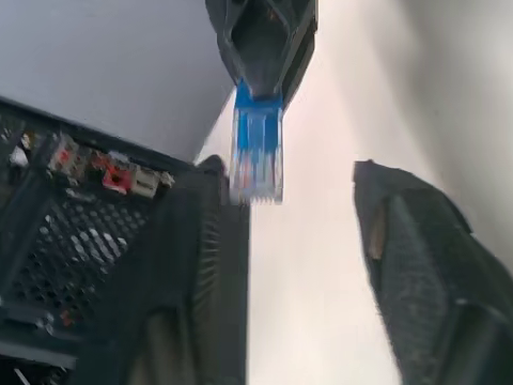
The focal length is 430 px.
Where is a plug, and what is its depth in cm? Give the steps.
Location: (258, 156)
Edges: (232, 142), (281, 142)
Span in the image = 281 - 232 = 49 px
Actual span ~ 1.1 cm
Distance from the camera = focal length * actual span / span in the image = 430 * 1.1 / 49 = 9.7 cm
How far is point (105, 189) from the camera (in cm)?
34.4
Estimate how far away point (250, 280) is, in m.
0.334
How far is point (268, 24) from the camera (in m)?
0.101
